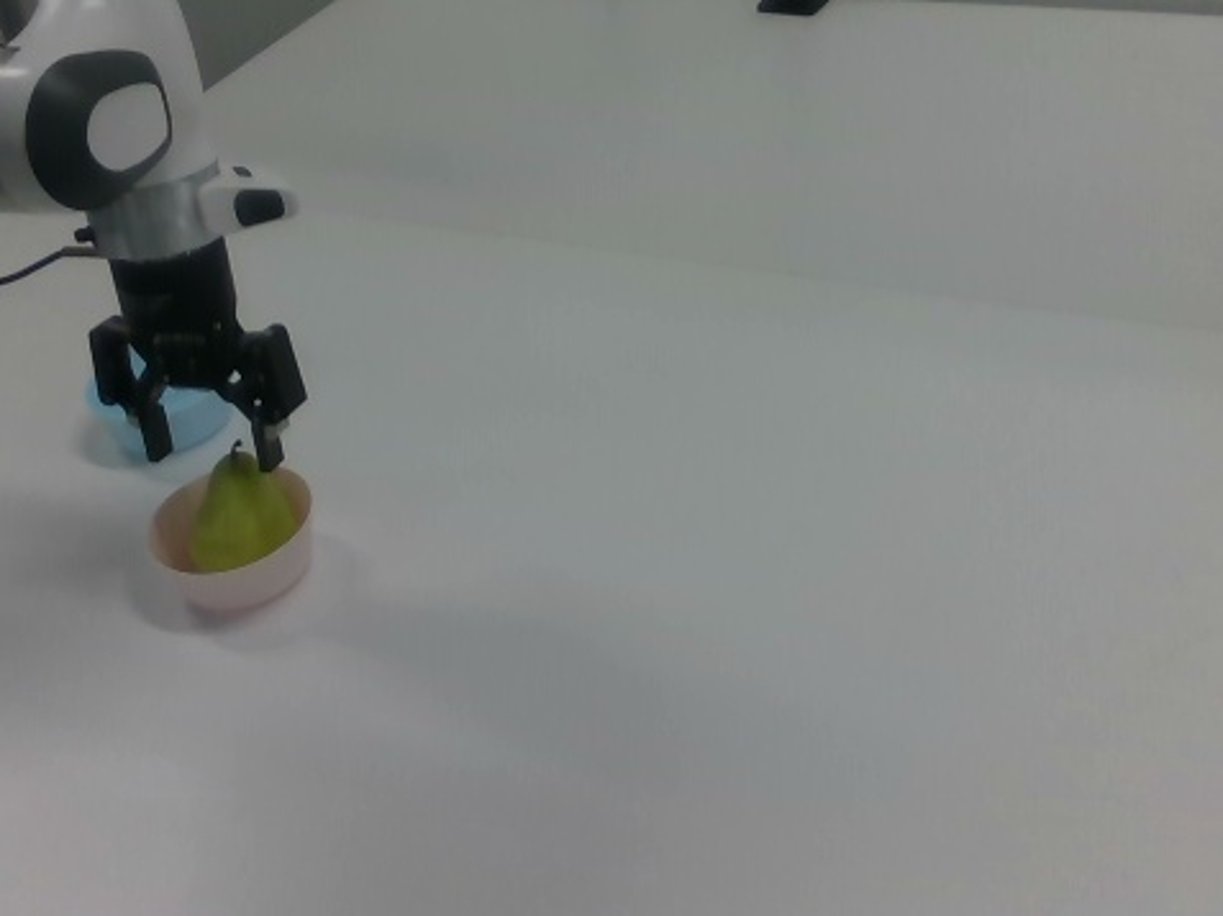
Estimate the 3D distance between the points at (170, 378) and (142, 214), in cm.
13.8
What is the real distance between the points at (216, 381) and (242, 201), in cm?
12.4
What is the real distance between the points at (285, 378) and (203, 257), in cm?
10.0
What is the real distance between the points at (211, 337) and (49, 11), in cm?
23.7
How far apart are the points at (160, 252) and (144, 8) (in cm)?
15.2
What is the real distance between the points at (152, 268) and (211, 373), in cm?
8.3
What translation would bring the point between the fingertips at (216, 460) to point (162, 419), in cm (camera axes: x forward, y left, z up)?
1.0, 4.0, 2.8
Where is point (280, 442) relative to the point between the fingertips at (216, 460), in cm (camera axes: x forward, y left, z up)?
-2.7, -5.0, 1.5
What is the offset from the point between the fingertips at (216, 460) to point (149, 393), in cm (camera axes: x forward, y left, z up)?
-2.8, 3.9, 4.8
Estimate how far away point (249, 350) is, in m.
1.022
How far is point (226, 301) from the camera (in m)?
1.029
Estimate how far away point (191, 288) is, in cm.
100.4
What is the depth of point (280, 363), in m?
1.035
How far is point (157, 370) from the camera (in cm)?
104.8
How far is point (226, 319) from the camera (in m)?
1.030
